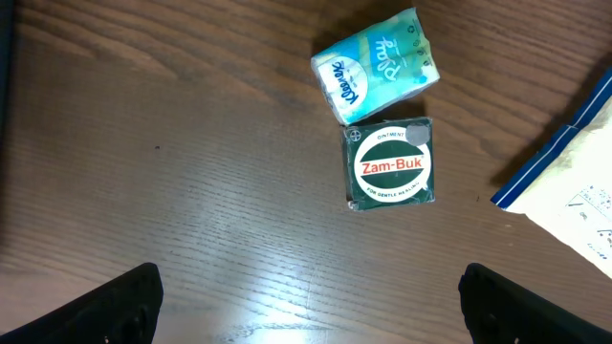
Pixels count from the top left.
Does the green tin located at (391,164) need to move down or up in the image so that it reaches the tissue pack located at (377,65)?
Up.
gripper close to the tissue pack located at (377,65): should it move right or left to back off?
Left.
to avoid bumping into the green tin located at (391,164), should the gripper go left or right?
Left.
